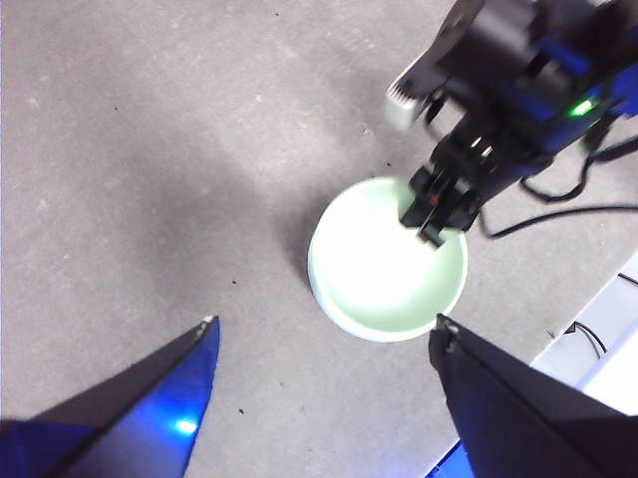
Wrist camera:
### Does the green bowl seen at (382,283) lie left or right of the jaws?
right

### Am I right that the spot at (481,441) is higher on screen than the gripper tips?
No.

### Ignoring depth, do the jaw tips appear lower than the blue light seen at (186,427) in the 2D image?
No.

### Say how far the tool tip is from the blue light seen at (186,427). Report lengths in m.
Looks like 0.079 m.

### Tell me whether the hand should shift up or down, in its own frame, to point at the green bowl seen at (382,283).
Move down.

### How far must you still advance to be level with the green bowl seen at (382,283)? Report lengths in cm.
Roughly 29.4 cm.

